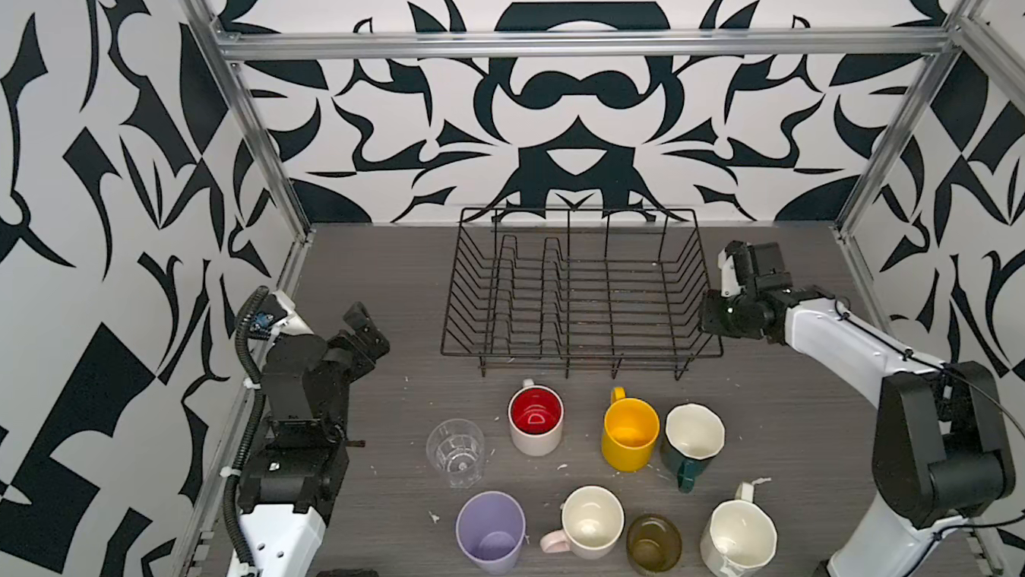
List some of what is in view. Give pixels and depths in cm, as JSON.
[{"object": "dark green mug white inside", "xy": [696, 431], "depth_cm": 85.4}, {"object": "clear glass tumbler", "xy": [455, 450], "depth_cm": 91.0}, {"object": "lavender plastic cup", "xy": [491, 532], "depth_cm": 83.4}, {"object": "cream white mug", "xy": [741, 536], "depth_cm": 83.2}, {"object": "black wire dish rack", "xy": [567, 286], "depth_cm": 110.3}, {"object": "yellow mug", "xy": [631, 429], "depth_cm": 91.4}]
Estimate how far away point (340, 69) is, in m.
1.01
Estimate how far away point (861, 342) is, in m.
0.58
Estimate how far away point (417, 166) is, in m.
1.17
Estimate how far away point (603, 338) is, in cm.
104.1
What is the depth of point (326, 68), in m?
1.01
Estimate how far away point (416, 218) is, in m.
1.26
